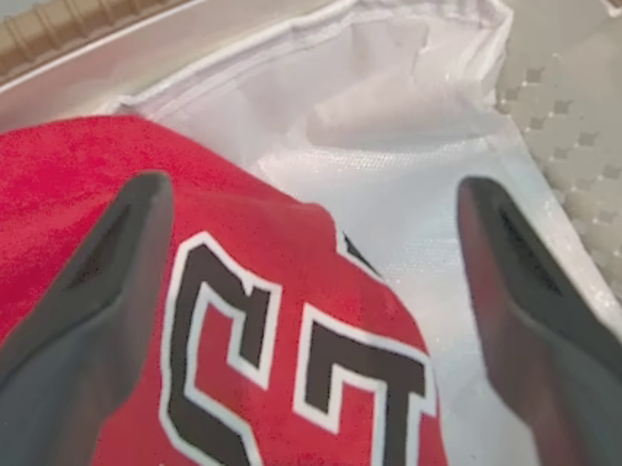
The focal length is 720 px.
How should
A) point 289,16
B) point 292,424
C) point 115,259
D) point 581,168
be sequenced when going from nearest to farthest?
1. point 115,259
2. point 292,424
3. point 289,16
4. point 581,168

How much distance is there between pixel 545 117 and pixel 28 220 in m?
0.16

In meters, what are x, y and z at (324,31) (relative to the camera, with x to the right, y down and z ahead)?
(0.004, -0.058, 0.200)

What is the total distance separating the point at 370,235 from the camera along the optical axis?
0.24 metres

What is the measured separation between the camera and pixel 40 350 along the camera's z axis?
76 millimetres

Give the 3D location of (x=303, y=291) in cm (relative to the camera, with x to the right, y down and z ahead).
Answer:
(-0.1, 1.2, 14.6)

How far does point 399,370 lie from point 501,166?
0.408 ft

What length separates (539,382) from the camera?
8.0cm

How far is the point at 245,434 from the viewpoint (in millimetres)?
137

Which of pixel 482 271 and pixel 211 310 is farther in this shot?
pixel 211 310

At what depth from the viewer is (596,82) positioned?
7.79 inches

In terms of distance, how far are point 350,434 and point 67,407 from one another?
0.07 metres

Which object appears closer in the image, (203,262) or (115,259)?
(115,259)

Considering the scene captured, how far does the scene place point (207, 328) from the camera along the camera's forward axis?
144mm

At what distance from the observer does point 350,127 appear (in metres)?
0.23

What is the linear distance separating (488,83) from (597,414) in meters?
0.16

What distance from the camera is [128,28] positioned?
161 mm

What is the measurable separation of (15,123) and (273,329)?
79mm

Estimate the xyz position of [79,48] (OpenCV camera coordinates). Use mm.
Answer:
(-53, -42, 158)

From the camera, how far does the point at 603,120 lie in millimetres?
204

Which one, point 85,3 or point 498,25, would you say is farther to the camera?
point 498,25

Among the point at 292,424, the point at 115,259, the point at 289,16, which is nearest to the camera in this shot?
the point at 115,259

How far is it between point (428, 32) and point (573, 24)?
39mm
